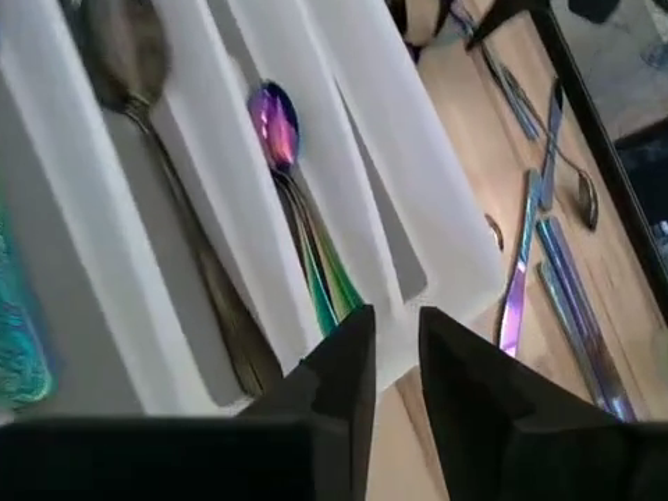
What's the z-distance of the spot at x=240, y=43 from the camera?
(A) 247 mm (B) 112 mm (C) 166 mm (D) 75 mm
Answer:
(A)
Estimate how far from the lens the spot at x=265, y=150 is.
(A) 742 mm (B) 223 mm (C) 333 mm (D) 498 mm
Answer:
(B)
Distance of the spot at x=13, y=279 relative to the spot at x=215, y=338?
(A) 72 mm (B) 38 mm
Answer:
(A)
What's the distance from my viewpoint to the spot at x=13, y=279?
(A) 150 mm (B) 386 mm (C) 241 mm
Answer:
(A)
